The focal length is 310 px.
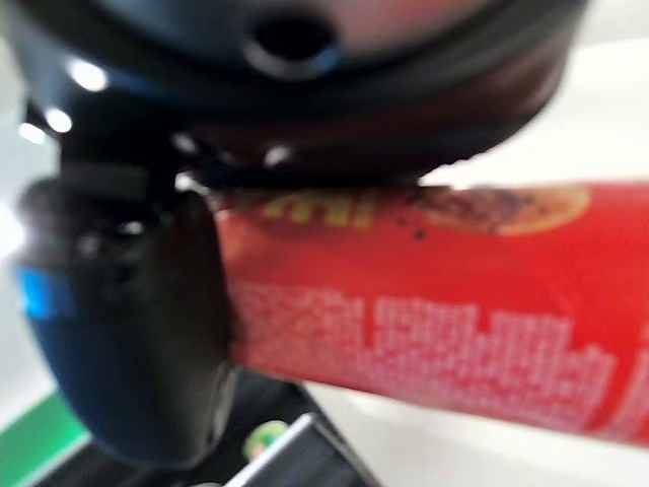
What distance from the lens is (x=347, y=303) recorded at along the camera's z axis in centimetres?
6.4

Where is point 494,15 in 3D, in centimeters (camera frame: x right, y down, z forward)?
(2.2, -3.1, 3.9)

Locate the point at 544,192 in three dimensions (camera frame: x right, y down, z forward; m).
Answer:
(0.047, -0.013, 0.065)

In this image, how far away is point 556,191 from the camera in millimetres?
65

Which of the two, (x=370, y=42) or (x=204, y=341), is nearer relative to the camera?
(x=370, y=42)

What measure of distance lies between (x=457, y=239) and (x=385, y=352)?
0.027m

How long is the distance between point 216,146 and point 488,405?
0.075 m

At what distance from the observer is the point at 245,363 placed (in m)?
0.077

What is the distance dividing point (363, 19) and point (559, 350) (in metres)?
0.062

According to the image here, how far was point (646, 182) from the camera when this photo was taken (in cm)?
6.3

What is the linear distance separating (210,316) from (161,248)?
1.9 cm

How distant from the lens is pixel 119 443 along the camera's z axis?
0.211 ft

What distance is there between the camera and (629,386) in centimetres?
5.5

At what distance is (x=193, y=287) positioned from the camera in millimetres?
57

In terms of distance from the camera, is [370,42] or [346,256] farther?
[346,256]

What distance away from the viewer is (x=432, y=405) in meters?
0.072
